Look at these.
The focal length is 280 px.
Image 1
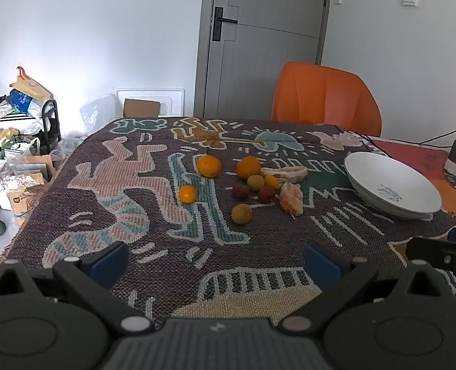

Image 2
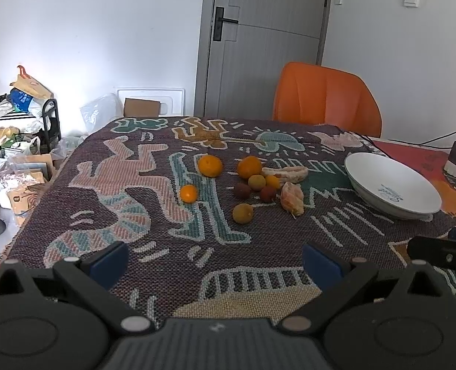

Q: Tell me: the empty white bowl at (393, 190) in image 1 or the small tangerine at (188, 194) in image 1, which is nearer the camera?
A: small tangerine
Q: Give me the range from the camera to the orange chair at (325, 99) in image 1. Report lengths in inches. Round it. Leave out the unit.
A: 38
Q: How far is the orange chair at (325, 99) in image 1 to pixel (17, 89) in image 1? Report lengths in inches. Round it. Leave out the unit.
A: 73
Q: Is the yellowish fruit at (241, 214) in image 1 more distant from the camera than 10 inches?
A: yes
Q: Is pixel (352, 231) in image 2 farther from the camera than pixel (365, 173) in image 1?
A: no
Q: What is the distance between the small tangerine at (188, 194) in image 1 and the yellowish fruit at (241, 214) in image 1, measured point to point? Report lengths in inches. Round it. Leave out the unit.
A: 3
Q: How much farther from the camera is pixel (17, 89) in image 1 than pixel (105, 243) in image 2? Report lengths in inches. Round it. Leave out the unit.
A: 42
